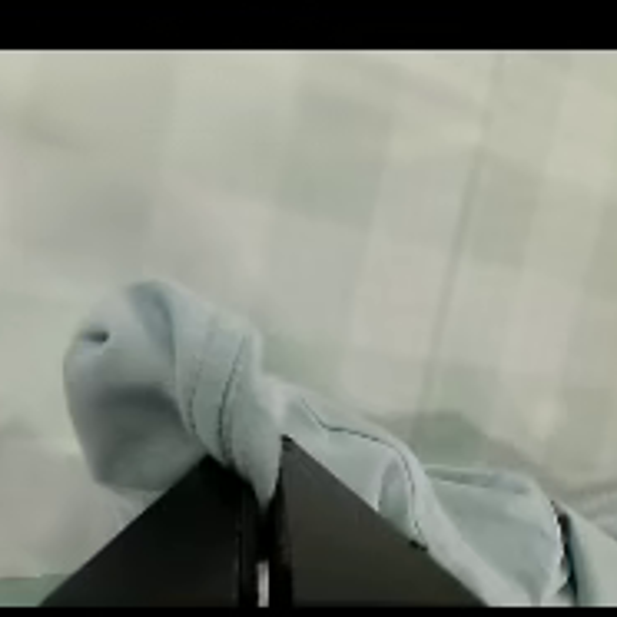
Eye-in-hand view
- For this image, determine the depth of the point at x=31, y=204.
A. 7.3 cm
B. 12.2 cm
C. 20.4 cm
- C
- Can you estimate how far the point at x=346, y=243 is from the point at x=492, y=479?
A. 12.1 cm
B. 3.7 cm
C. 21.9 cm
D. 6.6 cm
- A
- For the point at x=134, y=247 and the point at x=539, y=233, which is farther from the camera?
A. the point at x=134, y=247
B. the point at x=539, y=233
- B
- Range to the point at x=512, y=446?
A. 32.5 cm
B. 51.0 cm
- A
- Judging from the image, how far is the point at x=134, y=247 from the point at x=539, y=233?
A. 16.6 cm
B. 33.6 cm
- A
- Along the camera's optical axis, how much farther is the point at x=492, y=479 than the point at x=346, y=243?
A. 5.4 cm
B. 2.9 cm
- A
